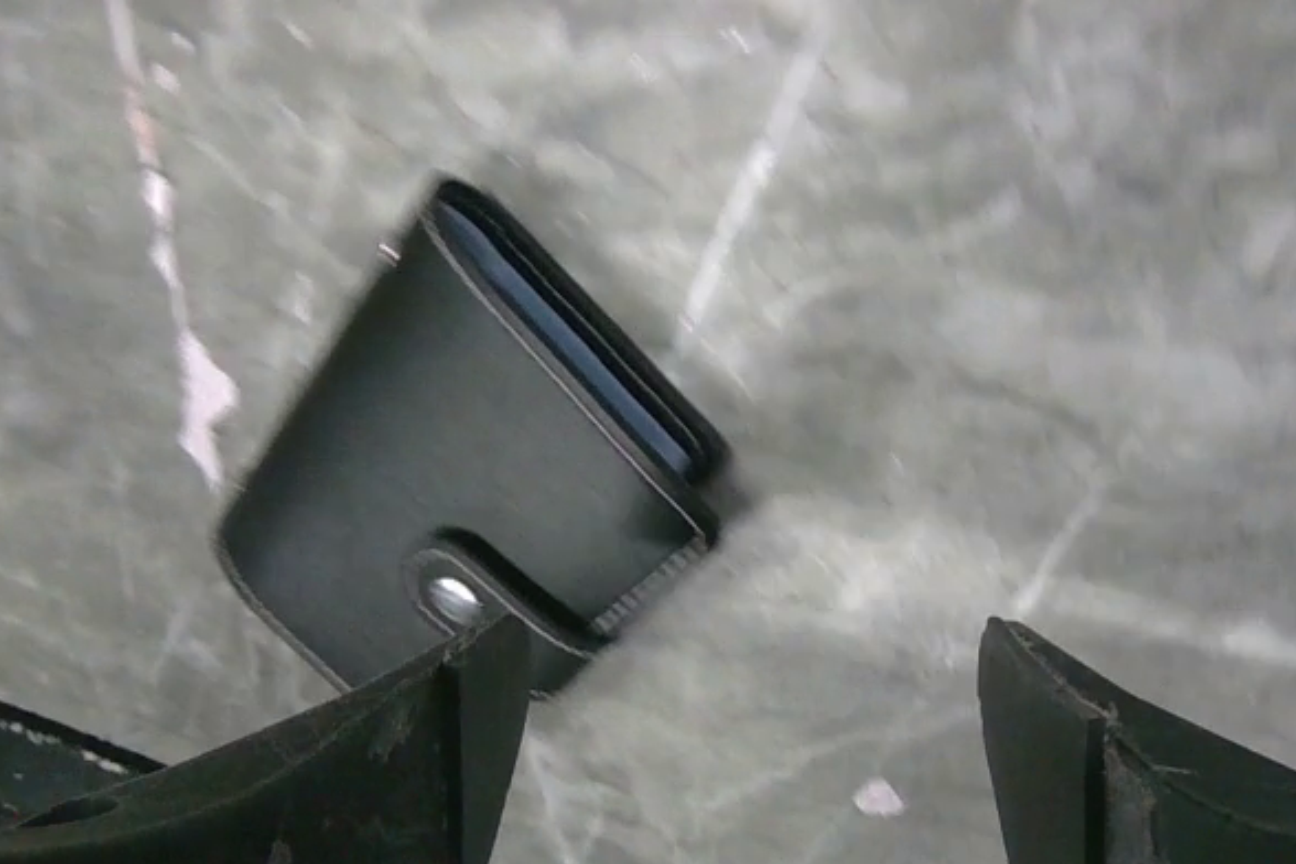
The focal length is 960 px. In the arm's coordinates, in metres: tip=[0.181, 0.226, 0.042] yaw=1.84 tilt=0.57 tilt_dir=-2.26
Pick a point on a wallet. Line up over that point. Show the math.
Wallet: at (477, 479)
Where the gripper would land: (826, 551)
Gap right in the image ≈ -0.062 m
Gap up in the image ≈ 0.013 m
Image right, in the arm's axes = (cos(yaw), sin(yaw)) = (cos(1.84), sin(1.84)) = (-0.266, 0.964)
Image up, in the arm's axes = (-sin(yaw), cos(yaw)) = (-0.964, -0.266)
Move = gap right · image right + gap up · image up = -0.062 · (-0.266, 0.964) + 0.013 · (-0.964, -0.266) = (0.004, -0.063) m
Goal = tip + move = (0.181, 0.226) + (0.004, -0.063) = (0.185, 0.163) m
Length of the move = √(0.004² + (-0.063)²) = 0.063 m
Lined up before the move (within 0.02 m)? 0.063 ≥ 0.02, so no
